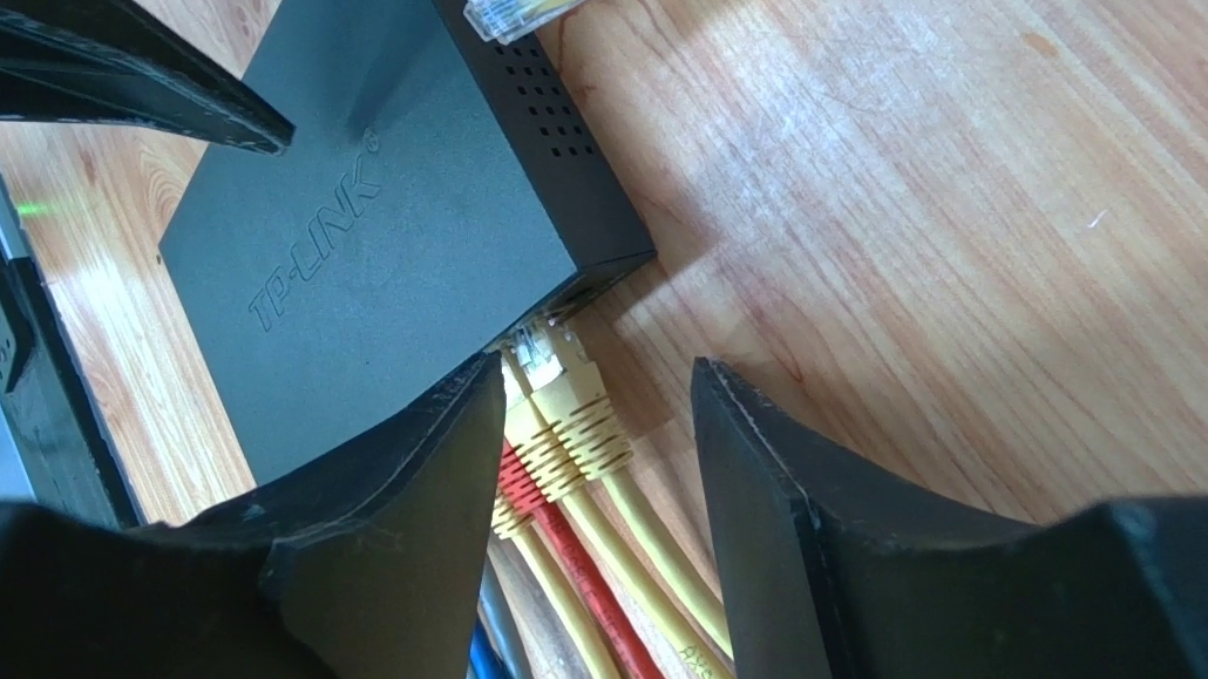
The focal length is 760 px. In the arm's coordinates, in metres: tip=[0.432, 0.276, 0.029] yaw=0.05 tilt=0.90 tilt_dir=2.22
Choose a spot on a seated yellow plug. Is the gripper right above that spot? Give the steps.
Seated yellow plug: at (574, 414)
Spot straight below the gripper: (647, 355)
Offset right in the picture ≈ -0.009 m
Offset up in the picture ≈ -0.011 m
Picture right, in the arm's axes = (cos(yaw), sin(yaw)) = (cos(0.05), sin(0.05)) = (0.999, 0.050)
Picture up, in the arm's axes = (-sin(yaw), cos(yaw)) = (-0.050, 0.999)
Move = offset right * picture right + offset up * picture up = -0.009 * (0.999, 0.050) + (-0.011) * (-0.050, 0.999) = (-0.008, -0.011) m
Goal = tip + move = (0.432, 0.276) + (-0.008, -0.011) = (0.424, 0.265) m
Length of the move = sqrt((-0.008)^2 + (-0.011)^2) = 0.014 m
Lined up (within 0.02 m)? 0.014 < 0.02, so yes
